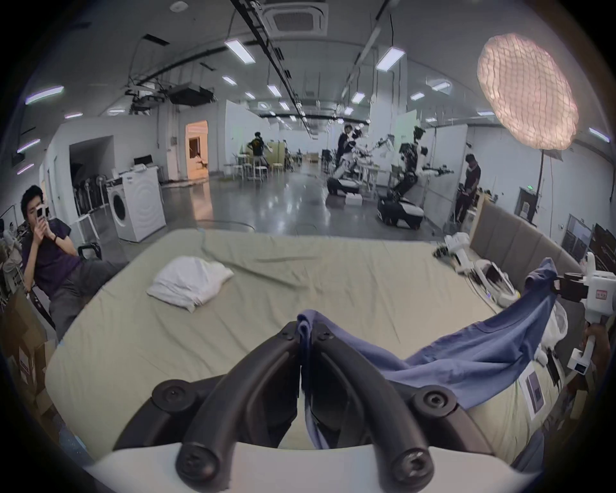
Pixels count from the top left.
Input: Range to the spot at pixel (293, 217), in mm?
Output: The spot at pixel (293, 217) lies at roughly 2557 millimeters from the camera.
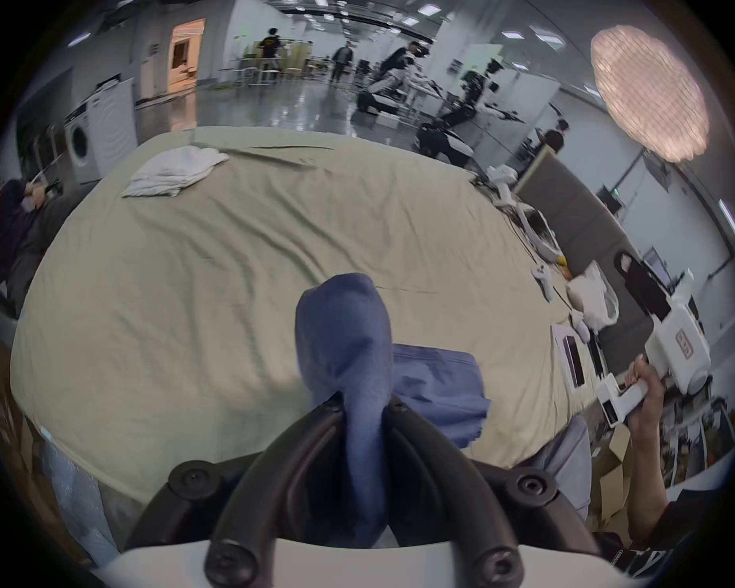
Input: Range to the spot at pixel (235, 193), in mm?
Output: The spot at pixel (235, 193) lies at roughly 417 millimeters from the camera.
